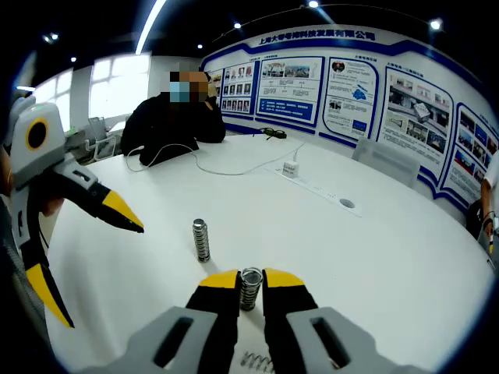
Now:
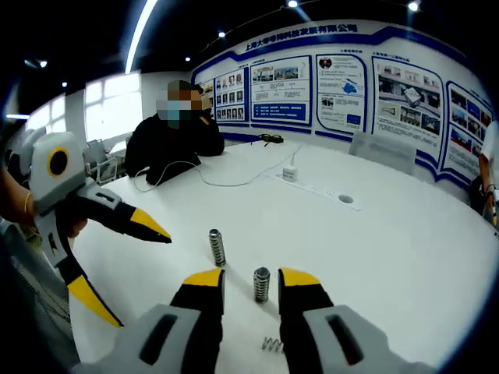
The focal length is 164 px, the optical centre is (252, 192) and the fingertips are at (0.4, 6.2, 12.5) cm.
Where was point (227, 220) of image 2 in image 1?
[217, 211]
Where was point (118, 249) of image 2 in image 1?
[94, 234]
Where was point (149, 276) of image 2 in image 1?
[123, 268]
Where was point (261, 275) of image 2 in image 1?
[251, 282]
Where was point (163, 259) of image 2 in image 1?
[140, 249]
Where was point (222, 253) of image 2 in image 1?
[206, 247]
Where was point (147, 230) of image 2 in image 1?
[119, 216]
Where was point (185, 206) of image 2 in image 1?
[175, 191]
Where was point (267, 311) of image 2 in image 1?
[251, 320]
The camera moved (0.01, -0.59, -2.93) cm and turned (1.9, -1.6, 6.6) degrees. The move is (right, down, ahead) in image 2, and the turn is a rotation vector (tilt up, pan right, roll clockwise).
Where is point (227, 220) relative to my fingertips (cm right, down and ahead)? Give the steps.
Match in image 1: (217, 211)
Lens distortion: small
Corrected for the turn = (217, 211) rotated by (-1.9, 1.6, -6.6) degrees = (224, 220)
Parallax in x = 224 − 227 = -3 px, too small to triangulate
Depth by eye ≈ 29.9 cm
Right of the camera = (x − centre x) × depth ÷ focal length = (227 − 252) × 29.9 ÷ 164 = -4.6 cm
Down from the camera = (y − centre y) × depth ÷ focal length = (220 − 192) × 29.9 ÷ 164 = 5.1 cm
Offset = (right, down, depth) − fingertips = (-4.6, 5.1, 29.9) − (0.4, 6.2, 12.5) = (-5.0, -1.1, 17.4) cm
Would the fingertips close on that exact spot? no
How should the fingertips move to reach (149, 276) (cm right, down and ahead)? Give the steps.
Match in image 1: (123, 268)
Lens distortion: too large to triangulate
Depth by eye ≈ 17.4 cm
Right of the camera ≈ -14.4 cm
Down from the camera ≈ 11.8 cm
Offset = (right, down, depth) − fingertips = (-14.4, 11.8, 17.4) − (0.4, 6.2, 12.5) = (-14.8, 5.6, 4.9) cm
Would the fingertips close on that exact spot? no
